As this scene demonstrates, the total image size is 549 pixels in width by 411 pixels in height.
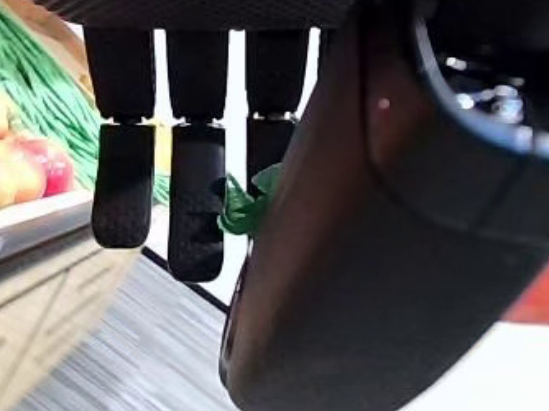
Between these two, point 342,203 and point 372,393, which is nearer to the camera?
point 342,203

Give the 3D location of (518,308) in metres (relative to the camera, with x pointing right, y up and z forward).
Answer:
(0.052, -0.022, 0.116)

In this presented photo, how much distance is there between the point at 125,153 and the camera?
0.465 feet

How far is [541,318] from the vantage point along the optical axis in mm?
119

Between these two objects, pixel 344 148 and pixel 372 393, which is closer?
pixel 344 148

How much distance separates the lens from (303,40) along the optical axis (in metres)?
0.137

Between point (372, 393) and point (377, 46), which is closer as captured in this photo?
point (377, 46)

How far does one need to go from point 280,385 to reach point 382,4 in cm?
6.0

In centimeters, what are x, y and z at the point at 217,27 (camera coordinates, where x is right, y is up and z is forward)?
(-1.1, 3.6, 9.7)

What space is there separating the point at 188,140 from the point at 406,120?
10.3cm

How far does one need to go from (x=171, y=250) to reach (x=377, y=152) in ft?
0.317

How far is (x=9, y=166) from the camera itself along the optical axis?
0.442 m

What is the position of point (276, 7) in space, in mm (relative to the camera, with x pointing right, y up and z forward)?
(1, 34, 83)

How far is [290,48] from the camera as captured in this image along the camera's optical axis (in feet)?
0.451

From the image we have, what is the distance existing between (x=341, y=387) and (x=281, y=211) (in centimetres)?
3.0

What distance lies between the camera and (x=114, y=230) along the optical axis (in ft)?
0.469

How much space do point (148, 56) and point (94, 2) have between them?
4.6cm

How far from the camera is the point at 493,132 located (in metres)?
0.049

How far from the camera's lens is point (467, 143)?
0.049 m

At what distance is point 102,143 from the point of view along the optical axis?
0.142m
